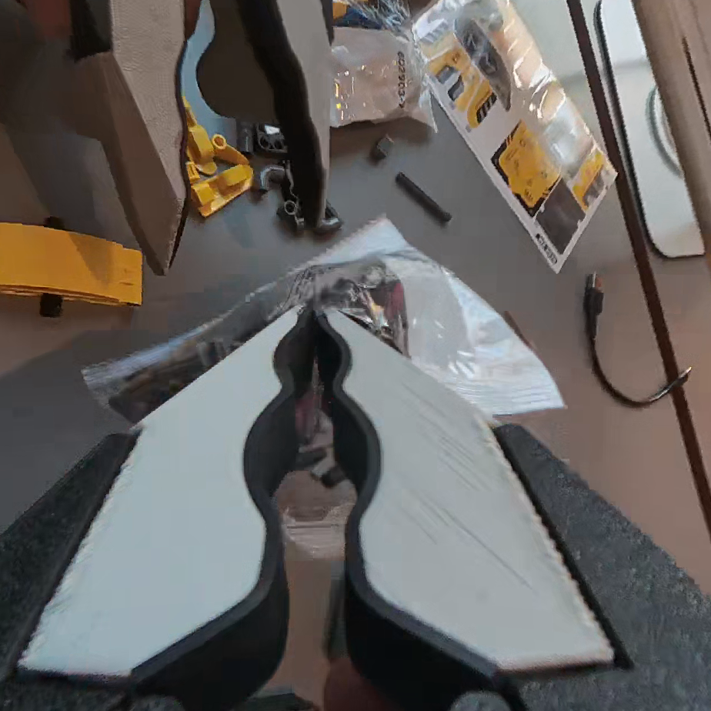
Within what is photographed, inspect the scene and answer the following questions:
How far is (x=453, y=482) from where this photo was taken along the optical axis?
0.088m

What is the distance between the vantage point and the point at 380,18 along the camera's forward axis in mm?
356

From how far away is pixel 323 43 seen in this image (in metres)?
0.228

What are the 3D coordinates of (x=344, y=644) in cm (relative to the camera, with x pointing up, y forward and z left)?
(-13.6, 28.6, 0.6)

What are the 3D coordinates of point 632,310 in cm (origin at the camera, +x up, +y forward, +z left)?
(3.3, 49.8, -21.4)

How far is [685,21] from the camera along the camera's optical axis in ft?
1.443

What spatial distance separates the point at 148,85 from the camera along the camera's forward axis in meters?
0.174

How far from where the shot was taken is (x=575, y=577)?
75 mm

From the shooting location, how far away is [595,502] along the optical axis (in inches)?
3.37

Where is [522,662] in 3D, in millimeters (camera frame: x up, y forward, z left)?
(-32, 64, -17)

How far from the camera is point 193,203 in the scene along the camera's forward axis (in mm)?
292

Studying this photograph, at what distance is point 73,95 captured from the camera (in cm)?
19.8
